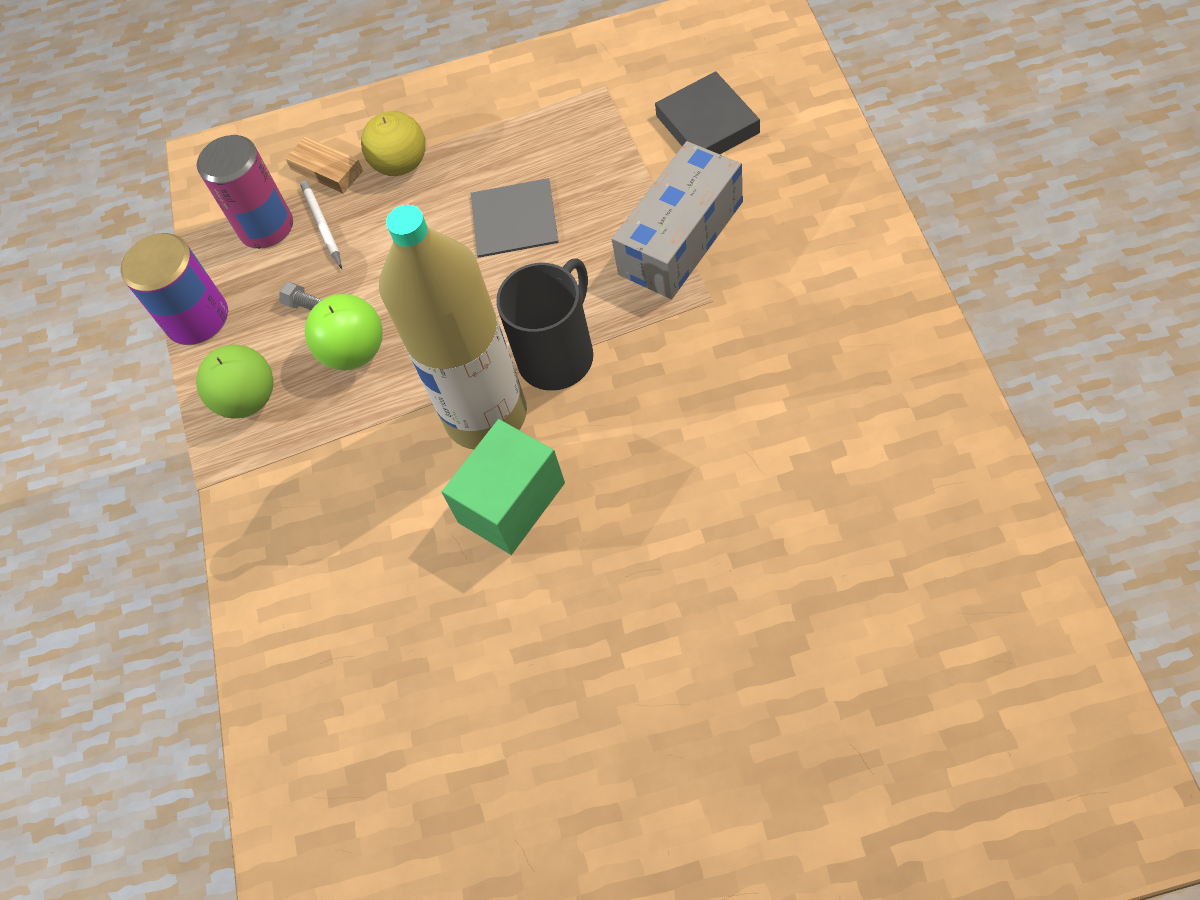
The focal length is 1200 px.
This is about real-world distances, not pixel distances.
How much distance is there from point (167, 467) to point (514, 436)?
132.1cm

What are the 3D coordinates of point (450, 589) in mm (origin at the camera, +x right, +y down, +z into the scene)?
(-143, 133, 1142)

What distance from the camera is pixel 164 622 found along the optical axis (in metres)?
2.082

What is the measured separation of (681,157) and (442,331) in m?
0.396

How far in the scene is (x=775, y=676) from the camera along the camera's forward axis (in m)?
1.063

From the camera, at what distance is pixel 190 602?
2.094 meters

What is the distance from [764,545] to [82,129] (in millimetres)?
2197

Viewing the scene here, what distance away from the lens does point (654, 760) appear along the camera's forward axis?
3.417ft

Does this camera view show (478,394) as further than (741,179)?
No

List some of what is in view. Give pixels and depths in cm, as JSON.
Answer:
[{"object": "can", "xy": [174, 288], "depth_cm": 123.2}, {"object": "block", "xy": [324, 164], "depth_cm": 139.2}]

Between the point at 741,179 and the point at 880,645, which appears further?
the point at 741,179

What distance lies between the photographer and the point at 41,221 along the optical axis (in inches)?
101.09

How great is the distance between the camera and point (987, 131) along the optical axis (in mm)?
2368

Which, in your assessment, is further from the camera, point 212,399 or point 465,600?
point 212,399

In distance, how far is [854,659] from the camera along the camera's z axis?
3.484ft

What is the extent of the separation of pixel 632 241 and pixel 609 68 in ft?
1.056

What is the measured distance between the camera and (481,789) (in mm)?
1048

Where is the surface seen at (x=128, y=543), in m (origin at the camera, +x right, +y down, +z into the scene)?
(-0.854, 0.169, 2.166)
